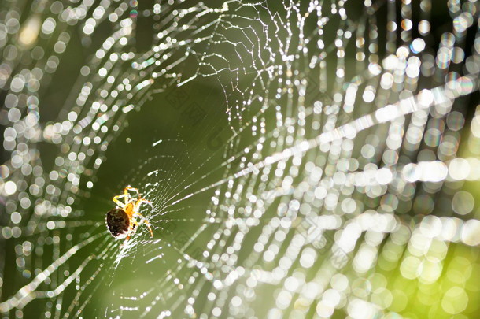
point (x=172, y=181) depth estimate ... 18.1 cm
measured depth of the spider at (x=126, y=215) ... 18.5 cm
3D dist the spider at (x=126, y=215) to point (x=172, y=181) ... 1.5 cm
depth of point (x=249, y=160) ... 25.5 cm
camera-to-point (x=459, y=42) distance ... 25.7 cm
measured depth of point (x=103, y=153) ... 24.6 cm
